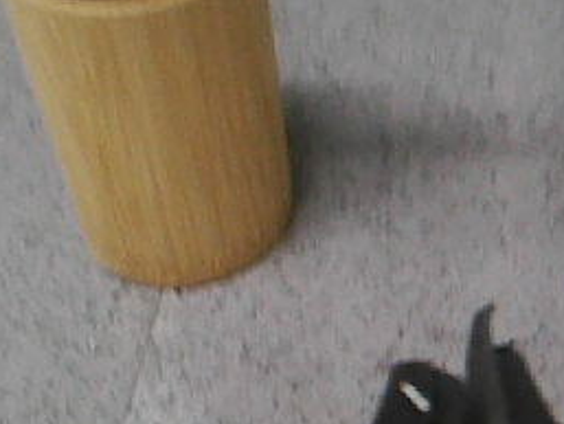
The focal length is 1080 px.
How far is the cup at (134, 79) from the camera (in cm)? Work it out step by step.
Physical size ≈ 7.7 cm
Edge pixels: (42, 112), (270, 33)
Size in pixels = √((270 - 42)² + (112 - 33)²) = 241 px
Depth = focal length · physical size / size in pixels = 1080 · 7.7 / 241 = 34.5 cm
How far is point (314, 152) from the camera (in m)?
0.450
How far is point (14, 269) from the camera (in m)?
0.407
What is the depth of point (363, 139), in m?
0.455
